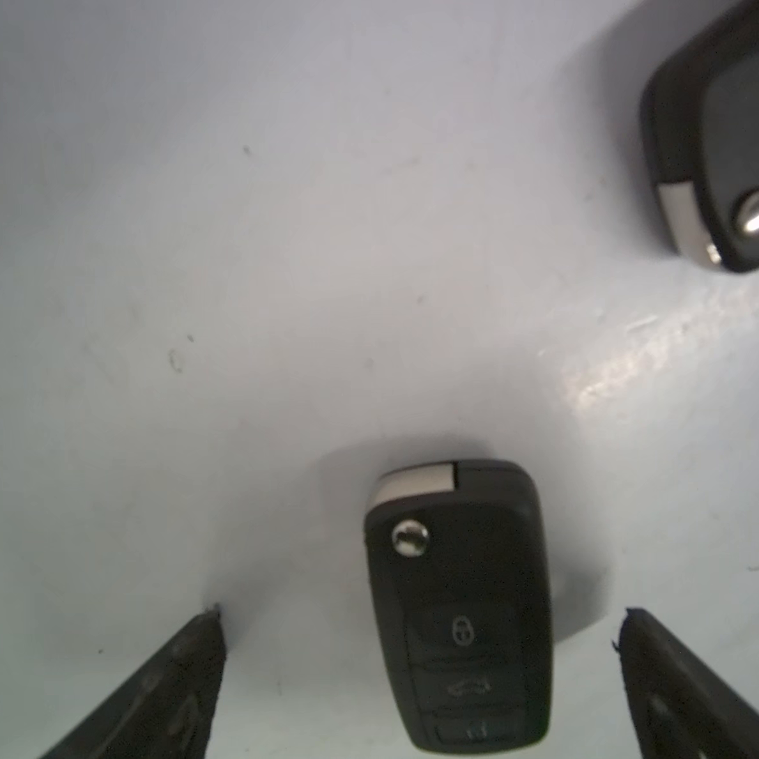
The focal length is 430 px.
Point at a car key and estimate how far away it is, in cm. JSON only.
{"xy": [453, 517], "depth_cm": 7.3}
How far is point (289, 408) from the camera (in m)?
0.08
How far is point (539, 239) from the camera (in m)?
0.07
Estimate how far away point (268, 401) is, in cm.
8.0
